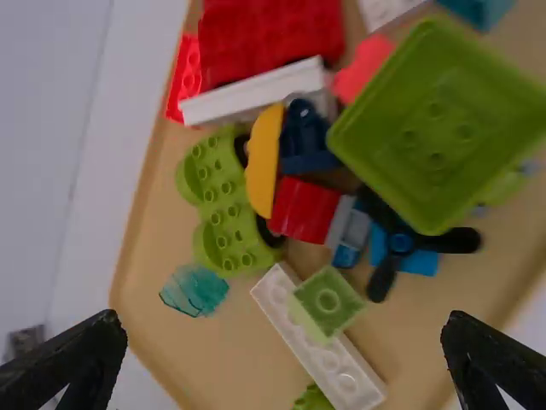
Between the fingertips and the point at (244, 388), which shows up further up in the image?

The fingertips.

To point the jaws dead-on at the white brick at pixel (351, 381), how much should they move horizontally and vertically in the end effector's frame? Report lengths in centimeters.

Right: 4.1 centimeters and down: 10.0 centimeters.

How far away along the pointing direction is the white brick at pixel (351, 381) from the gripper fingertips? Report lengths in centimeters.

5.7 centimeters.

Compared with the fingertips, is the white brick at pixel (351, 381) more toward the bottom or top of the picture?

Bottom.

